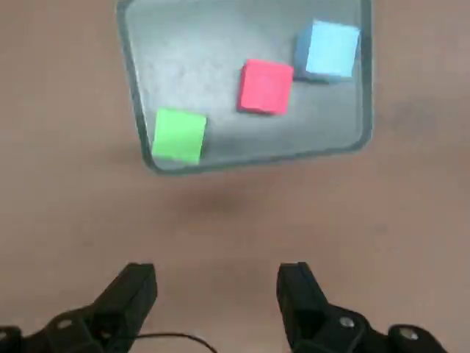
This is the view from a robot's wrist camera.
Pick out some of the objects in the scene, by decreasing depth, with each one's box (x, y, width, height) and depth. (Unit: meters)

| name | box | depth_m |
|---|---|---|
| gray metal tray | [117, 0, 256, 172] | 0.397 |
| pink cube | [238, 60, 56, 54] | 0.356 |
| green cube | [152, 109, 55, 55] | 0.356 |
| blue cube | [294, 21, 66, 61] | 0.355 |

